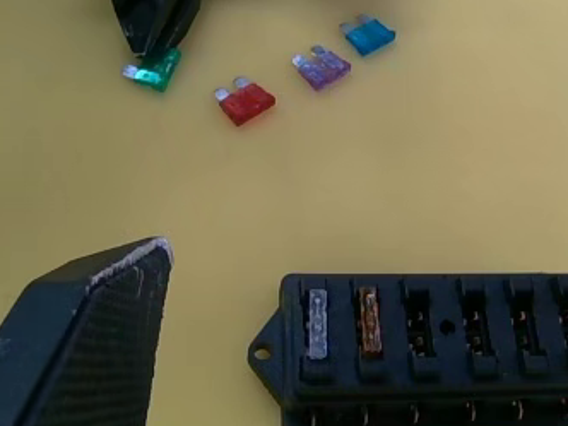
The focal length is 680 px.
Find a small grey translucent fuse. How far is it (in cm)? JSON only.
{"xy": [317, 296], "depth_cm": 19.6}
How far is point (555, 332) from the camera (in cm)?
19.8
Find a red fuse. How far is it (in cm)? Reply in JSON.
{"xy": [242, 103], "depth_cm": 25.2}
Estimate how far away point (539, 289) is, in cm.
20.5
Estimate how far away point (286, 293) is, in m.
0.20
